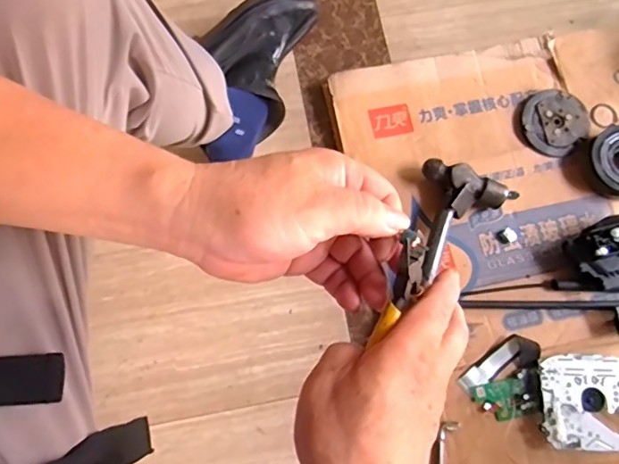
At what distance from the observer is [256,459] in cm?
67.7

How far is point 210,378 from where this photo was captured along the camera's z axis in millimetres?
703

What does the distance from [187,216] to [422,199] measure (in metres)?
0.538

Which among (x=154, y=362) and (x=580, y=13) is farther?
(x=580, y=13)

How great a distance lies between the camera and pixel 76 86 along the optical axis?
1.104 feet

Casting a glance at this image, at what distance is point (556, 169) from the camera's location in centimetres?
76.2

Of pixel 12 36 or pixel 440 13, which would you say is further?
pixel 440 13

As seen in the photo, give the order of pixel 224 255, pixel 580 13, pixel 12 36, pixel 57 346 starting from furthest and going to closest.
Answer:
1. pixel 580 13
2. pixel 57 346
3. pixel 12 36
4. pixel 224 255

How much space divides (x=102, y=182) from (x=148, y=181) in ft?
0.072

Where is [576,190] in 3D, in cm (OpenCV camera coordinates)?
(38.9, -6.0, 75.1)

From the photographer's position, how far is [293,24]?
78.0 cm

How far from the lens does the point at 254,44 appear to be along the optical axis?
76.0 cm

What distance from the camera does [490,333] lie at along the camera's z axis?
69.5 cm

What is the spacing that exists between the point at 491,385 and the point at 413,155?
0.338 meters

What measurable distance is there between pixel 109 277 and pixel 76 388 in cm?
41.2

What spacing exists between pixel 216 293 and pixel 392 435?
521 millimetres

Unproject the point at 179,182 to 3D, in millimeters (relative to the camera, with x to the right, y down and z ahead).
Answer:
(-64, -24, 254)

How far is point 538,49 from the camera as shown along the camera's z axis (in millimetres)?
795

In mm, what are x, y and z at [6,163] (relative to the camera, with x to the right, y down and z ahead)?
(-145, -33, 247)

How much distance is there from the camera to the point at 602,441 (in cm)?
63.3

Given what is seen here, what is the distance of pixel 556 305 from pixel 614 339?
84 millimetres

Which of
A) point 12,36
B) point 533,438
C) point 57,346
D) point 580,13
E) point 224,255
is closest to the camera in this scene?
point 224,255

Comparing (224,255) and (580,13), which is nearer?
(224,255)
